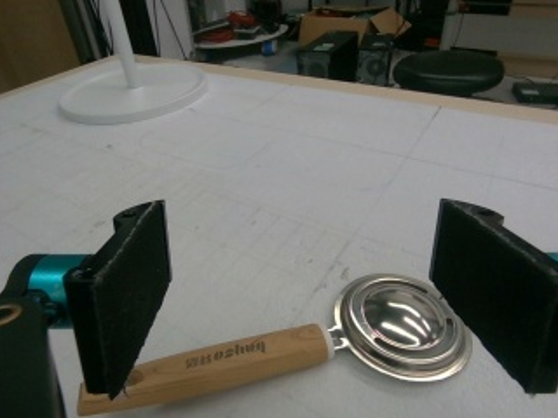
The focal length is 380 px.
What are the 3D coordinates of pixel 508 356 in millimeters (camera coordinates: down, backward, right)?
(30, -78, 46)

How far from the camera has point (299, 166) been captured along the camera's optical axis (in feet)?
1.18

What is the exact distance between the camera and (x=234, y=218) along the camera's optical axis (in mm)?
301

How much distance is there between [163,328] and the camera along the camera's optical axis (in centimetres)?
22.2

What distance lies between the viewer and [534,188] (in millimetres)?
314

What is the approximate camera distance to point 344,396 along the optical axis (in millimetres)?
187

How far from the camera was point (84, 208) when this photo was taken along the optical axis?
323mm

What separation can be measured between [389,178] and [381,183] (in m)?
0.01

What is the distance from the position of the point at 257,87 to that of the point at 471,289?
48.7cm

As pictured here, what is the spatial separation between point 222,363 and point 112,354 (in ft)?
0.41

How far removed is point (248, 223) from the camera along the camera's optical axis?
295mm

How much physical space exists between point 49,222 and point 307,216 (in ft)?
0.71

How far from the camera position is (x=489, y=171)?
337 mm

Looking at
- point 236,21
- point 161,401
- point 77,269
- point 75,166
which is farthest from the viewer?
point 236,21

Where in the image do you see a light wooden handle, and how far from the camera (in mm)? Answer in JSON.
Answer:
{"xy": [285, 354], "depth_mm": 189}

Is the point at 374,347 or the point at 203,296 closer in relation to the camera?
the point at 374,347

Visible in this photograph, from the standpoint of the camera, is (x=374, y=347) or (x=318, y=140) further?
(x=318, y=140)

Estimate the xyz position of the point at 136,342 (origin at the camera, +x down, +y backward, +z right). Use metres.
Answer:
(0.028, -0.078, -0.030)
